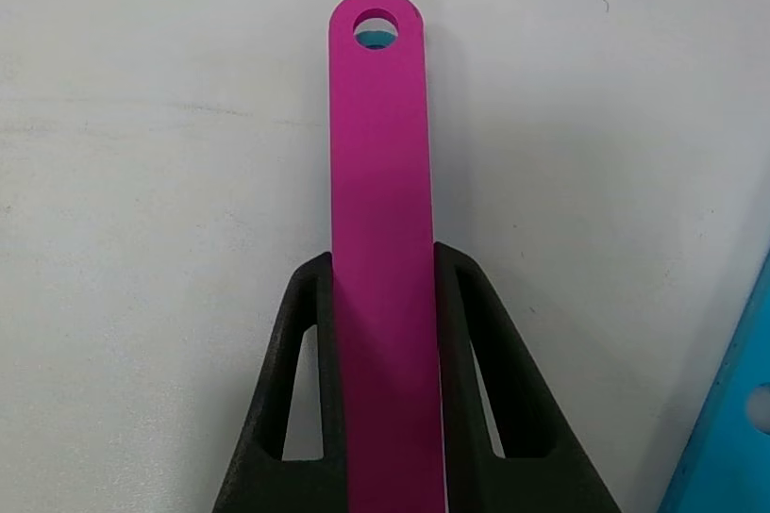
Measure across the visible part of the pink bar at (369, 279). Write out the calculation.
Physical size: about 1.9 cm
Edge pixels: (333, 281), (433, 276)
Apparent size = sqrt((433 - 333)^2 + (281 - 276)^2) = 100 px
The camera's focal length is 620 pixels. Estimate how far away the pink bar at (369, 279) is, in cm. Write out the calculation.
Depth = focal length * physical size / apparent size = 620 * 1.9 / 100 = 11.8 cm
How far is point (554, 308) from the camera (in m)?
0.13
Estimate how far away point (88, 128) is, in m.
0.14
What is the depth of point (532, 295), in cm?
12.8
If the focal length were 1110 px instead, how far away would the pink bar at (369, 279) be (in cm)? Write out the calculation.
Depth = focal length * physical size / apparent size = 1110 * 1.9 / 100 = 21.1 cm
